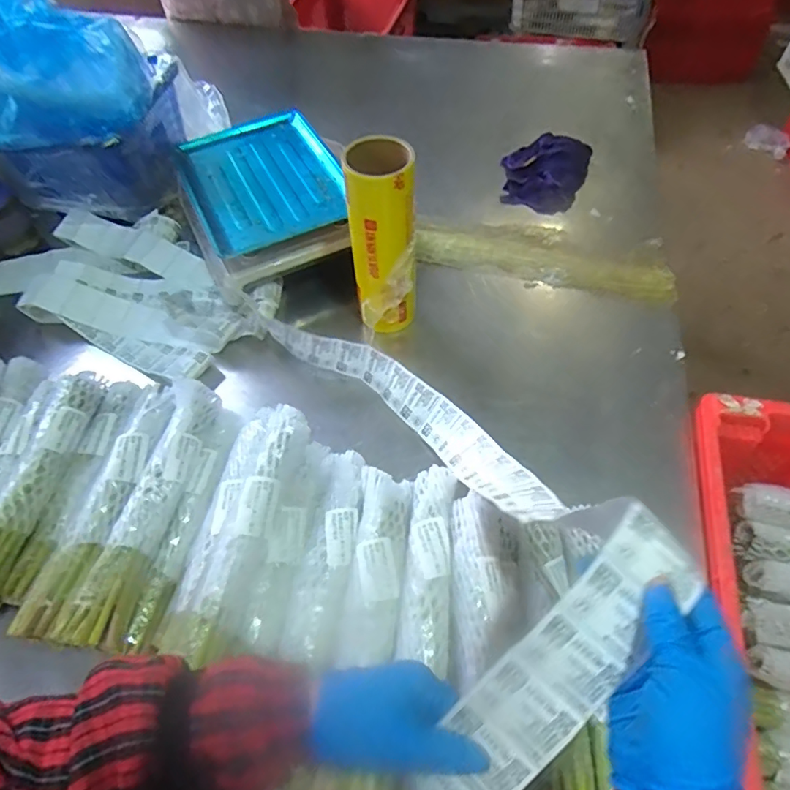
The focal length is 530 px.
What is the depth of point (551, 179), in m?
0.970
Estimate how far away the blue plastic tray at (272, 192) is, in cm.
85.0
